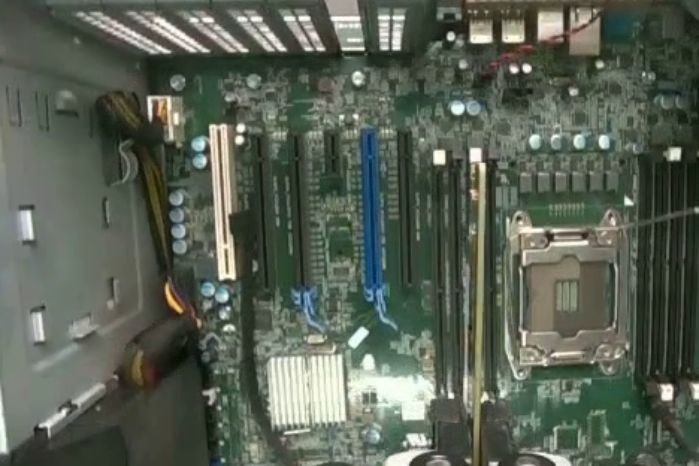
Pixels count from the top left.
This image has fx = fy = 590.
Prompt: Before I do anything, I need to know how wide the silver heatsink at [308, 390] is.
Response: 45 mm.

